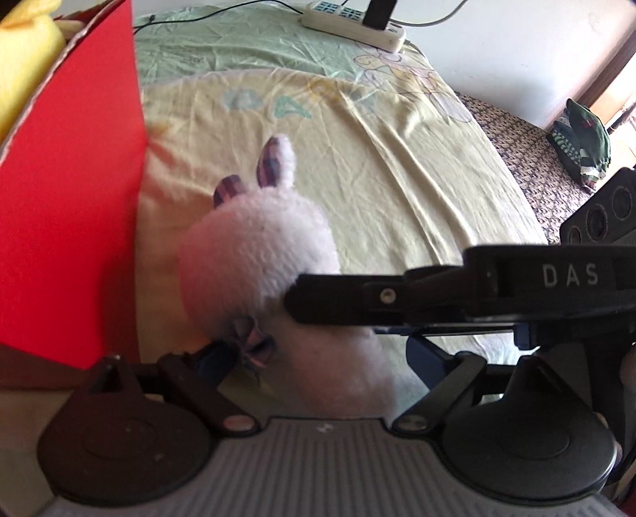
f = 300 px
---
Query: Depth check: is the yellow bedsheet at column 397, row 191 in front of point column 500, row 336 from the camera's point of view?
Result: No.
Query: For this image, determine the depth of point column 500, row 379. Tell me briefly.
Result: The depth is 0.082 m.
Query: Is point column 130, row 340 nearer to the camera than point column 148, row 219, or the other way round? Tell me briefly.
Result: That's point column 130, row 340.
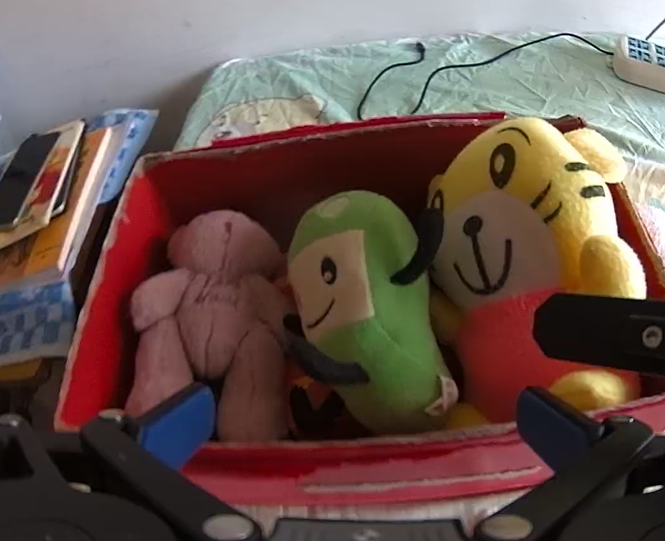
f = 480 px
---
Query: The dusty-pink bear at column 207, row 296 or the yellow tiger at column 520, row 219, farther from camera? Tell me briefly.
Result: Looks like the dusty-pink bear.
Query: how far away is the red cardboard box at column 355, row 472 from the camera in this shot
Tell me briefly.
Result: The depth is 0.180 m.
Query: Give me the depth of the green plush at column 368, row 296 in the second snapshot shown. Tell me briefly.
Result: That's 0.217 m.
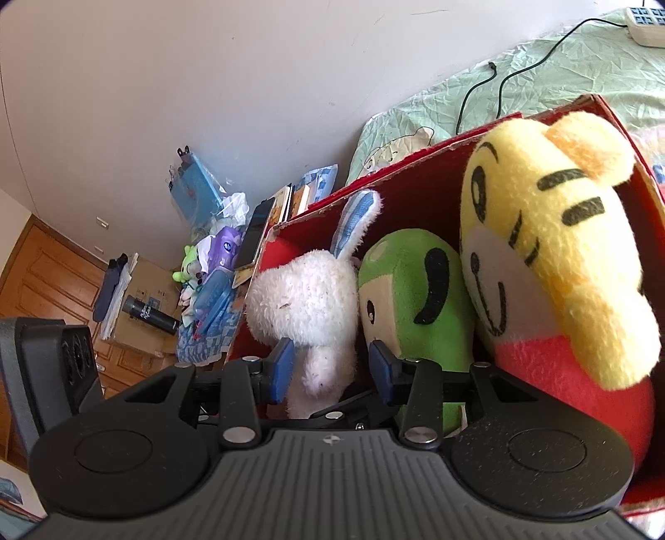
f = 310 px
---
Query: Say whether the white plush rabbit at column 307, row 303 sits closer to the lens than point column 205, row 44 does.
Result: Yes.
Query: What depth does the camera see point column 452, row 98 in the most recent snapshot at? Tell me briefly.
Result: Point column 452, row 98 in the most recent snapshot sits about 0.417 m away.
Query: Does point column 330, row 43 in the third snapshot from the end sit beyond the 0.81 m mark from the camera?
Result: No.
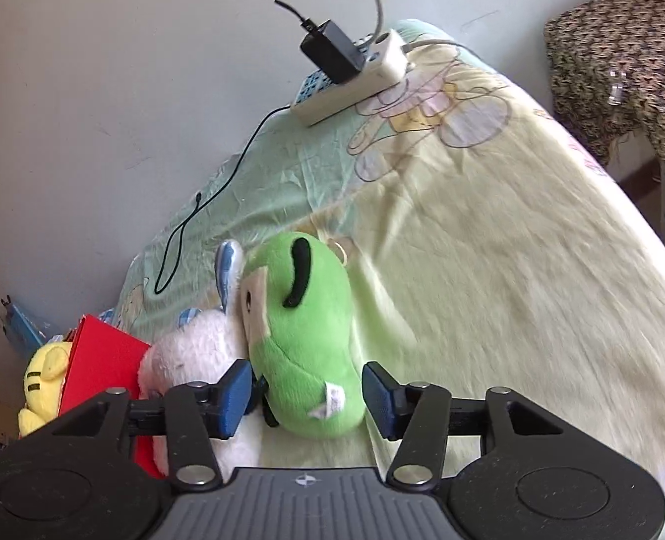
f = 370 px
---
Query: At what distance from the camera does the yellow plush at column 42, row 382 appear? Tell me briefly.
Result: It's roughly 0.229 m from the lens.
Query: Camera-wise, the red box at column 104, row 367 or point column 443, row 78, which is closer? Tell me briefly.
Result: It looks like the red box at column 104, row 367 is nearer.
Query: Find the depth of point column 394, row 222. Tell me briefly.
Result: I'd say 0.270 m.
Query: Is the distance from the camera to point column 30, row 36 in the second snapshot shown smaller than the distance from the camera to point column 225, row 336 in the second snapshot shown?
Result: No.
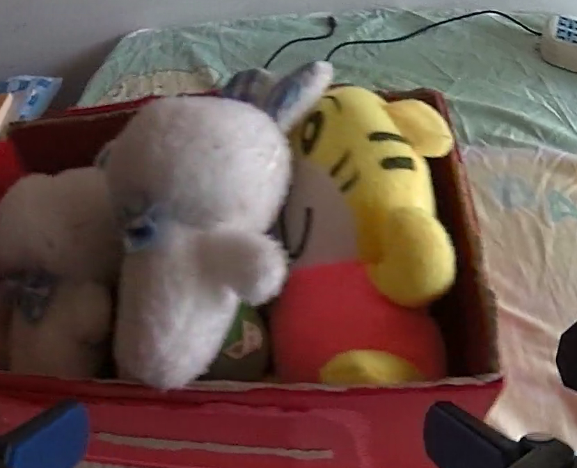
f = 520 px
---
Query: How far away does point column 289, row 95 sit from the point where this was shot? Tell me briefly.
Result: It's roughly 0.232 m from the lens.
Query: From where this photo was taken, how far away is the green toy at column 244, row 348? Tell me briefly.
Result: Close to 0.235 m.
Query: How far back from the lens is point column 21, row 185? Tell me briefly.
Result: Roughly 0.225 m.
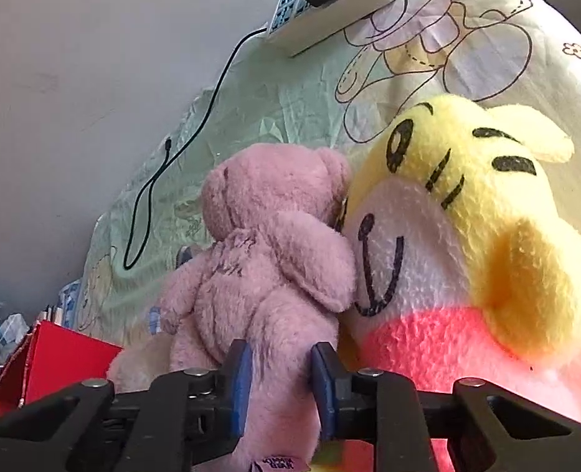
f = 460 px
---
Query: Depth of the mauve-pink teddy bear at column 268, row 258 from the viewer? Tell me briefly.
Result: Its depth is about 0.158 m.
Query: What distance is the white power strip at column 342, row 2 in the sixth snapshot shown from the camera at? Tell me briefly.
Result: About 0.367 m from the camera.
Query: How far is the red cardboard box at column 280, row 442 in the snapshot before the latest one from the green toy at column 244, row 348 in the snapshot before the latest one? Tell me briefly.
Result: Approximately 0.046 m.
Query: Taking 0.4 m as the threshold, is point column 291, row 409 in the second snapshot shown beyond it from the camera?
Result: No.
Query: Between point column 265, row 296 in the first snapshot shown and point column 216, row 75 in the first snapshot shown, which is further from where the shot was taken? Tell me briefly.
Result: That would be point column 216, row 75 in the first snapshot shown.
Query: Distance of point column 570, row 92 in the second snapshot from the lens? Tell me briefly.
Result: I'd say 0.485 m.
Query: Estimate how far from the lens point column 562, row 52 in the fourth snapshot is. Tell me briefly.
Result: Estimated at 0.421 m.
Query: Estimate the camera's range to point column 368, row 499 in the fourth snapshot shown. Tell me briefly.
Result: Roughly 0.050 m from the viewpoint.
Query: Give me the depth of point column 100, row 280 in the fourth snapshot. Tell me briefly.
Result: About 0.805 m.
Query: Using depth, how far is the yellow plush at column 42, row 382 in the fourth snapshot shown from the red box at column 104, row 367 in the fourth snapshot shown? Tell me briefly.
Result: Best guess: 0.062 m.
